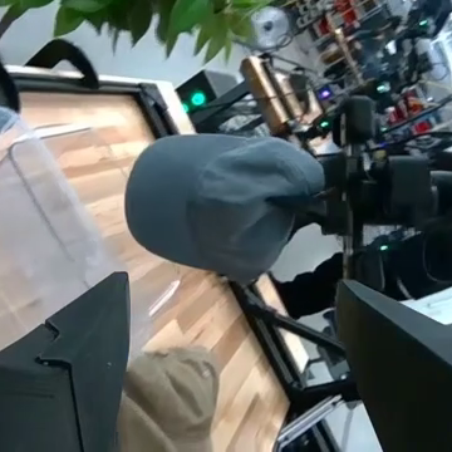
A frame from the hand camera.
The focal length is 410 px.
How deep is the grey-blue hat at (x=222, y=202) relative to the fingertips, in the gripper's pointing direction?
Looks like 0.273 metres.
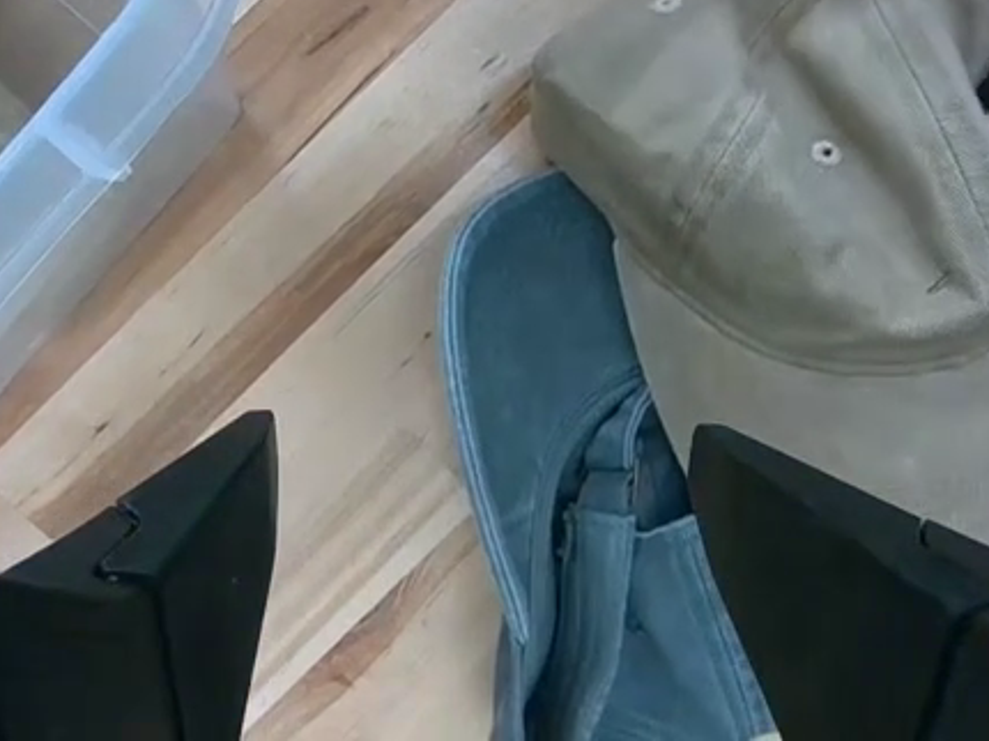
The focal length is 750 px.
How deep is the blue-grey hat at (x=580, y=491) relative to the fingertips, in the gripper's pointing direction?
Looks like 0.127 metres.
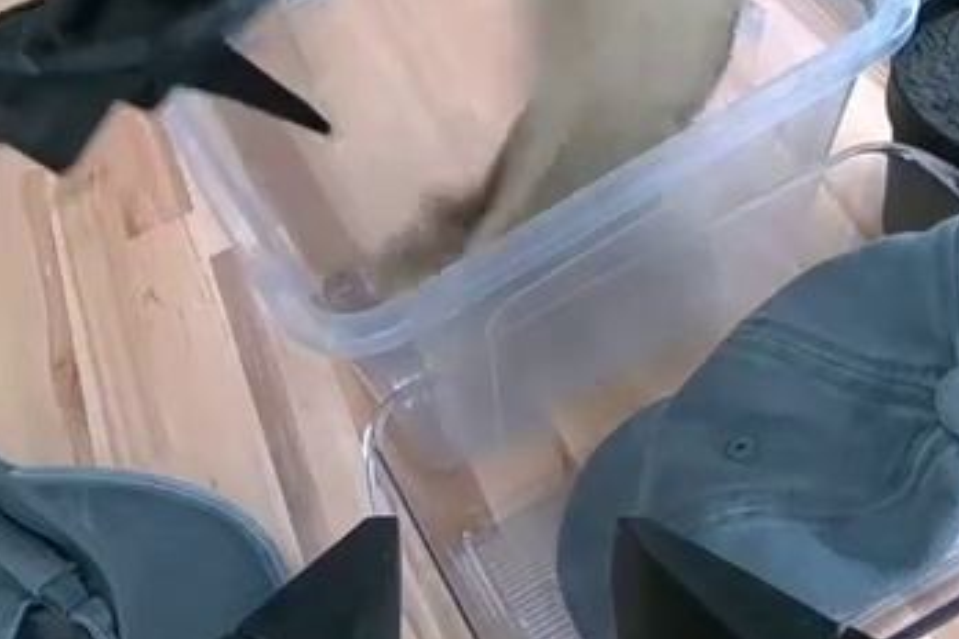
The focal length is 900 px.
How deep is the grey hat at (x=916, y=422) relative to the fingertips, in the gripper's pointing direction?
Looks like 0.103 metres.
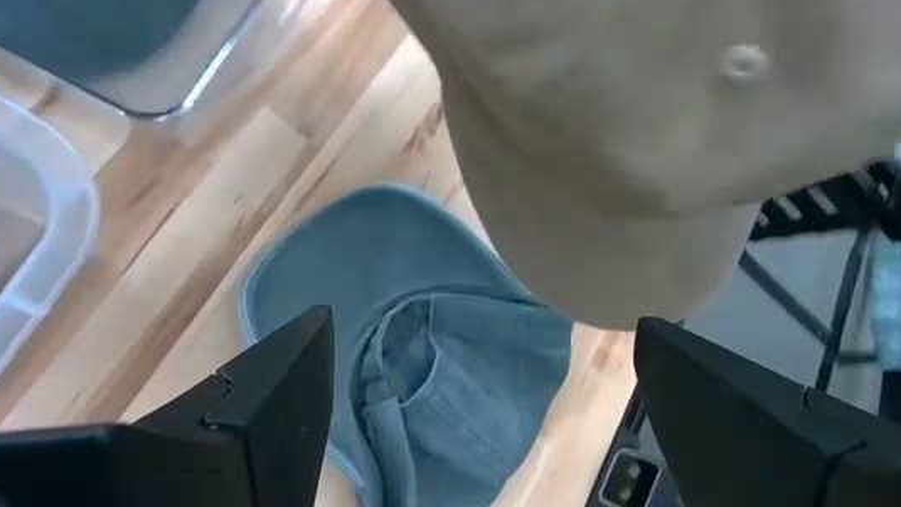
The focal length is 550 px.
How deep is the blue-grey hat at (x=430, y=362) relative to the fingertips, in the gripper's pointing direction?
Looks like 0.215 metres.
